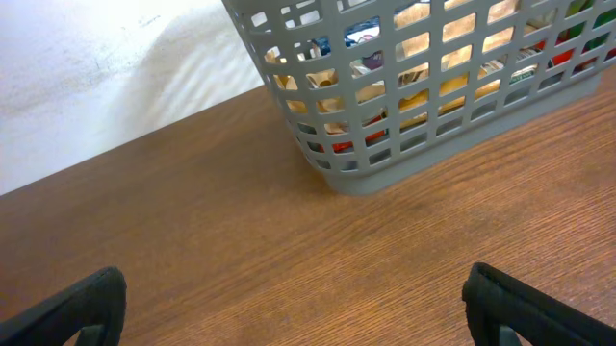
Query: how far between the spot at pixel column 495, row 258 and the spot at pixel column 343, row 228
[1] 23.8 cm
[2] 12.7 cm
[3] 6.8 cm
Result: [2]
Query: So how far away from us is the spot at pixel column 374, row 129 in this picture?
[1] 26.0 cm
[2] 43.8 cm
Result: [1]
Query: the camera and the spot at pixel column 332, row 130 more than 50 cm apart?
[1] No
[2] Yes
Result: [1]
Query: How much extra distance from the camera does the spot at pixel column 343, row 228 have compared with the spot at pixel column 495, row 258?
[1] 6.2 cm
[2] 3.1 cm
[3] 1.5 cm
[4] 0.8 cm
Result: [1]
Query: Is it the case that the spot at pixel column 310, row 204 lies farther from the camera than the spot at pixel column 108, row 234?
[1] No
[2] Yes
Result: [1]
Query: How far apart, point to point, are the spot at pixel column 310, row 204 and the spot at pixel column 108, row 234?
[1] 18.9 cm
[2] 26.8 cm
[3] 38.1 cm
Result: [2]
